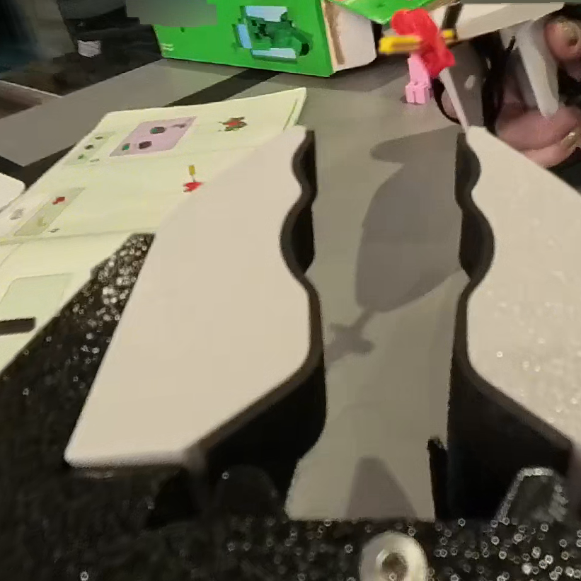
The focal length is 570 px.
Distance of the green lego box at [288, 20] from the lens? 473 mm
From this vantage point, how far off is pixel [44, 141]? 501 mm
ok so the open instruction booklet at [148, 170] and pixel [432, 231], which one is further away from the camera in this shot the open instruction booklet at [148, 170]
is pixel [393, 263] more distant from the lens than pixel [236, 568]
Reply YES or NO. YES
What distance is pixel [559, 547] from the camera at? 54 mm
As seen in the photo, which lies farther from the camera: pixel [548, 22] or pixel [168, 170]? pixel [168, 170]
